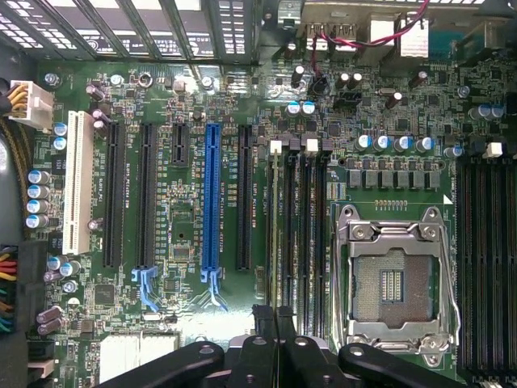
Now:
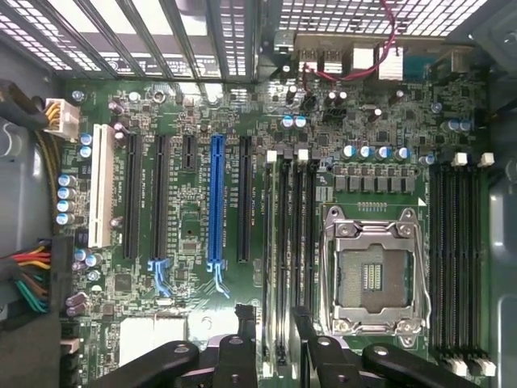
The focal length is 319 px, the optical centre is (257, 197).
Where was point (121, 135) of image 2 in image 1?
[101, 124]
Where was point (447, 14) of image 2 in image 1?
out of view
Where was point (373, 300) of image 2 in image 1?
[393, 313]
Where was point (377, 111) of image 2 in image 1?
[397, 95]
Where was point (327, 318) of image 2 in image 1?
[340, 334]
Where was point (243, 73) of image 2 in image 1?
[242, 51]
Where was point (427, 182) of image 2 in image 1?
[454, 177]
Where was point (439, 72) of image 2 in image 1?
[467, 50]
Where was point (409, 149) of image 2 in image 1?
[433, 140]
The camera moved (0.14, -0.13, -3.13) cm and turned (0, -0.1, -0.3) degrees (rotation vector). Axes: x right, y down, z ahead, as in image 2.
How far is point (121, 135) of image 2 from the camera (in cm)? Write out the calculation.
Match in image 1: (101, 124)
Lens distortion: small
With the camera's turn undone = (101, 124) rotated by (0, 0.1, 0.3) degrees = (102, 123)
Disparity in x = 102 - 121 = -19 px
Pixels from centre = 102 - 257 = -155 px
Depth = (focal length * move right - pixels from centre * move ahead) / disparity = (319 * 0.14 - (-155) * (-3.13)) / (-19) = (44.66 - 485.15) / (-19) = -440.49 / (-19) = 23.2 cm
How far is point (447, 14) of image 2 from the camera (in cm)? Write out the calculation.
Match in image 1: out of view, so can't triangulate
Depth: about 18.4 cm
